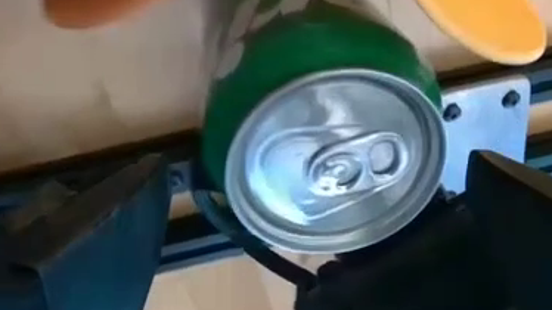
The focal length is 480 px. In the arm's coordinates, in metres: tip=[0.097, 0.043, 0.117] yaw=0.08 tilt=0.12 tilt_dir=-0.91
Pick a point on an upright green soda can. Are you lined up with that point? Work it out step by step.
Upright green soda can: at (322, 152)
Where the gripper would land: (284, 18)
Gap right in the image ≈ 0.001 m
Gap up in the image ≈ 0.002 m
Image right, in the arm's axes = (cos(yaw), sin(yaw)) = (cos(0.08), sin(0.08)) = (0.997, 0.080)
Image up, in the arm's axes = (-sin(yaw), cos(yaw)) = (-0.080, 0.997)
Move = gap right × image right + gap up × image up = 0.001 × (0.997, 0.080) + 0.002 × (-0.080, 0.997) = (0.001, 0.002) m
Target = tip + move = (0.097, 0.043) + (0.001, 0.002) = (0.098, 0.045) m
Length of the move = √(0.001² + 0.002²) = 0.002 m
Lined up (within 0.02 m)? 0.002 < 0.02, so yes
